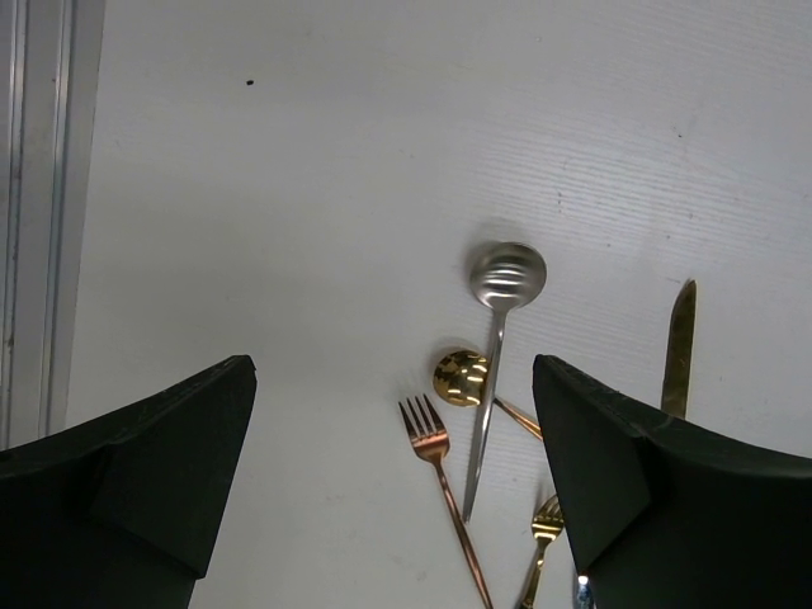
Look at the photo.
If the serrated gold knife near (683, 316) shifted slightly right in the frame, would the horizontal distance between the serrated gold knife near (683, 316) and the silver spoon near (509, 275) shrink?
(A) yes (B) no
(B)

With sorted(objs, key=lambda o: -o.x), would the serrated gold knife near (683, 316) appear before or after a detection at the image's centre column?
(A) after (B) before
(B)

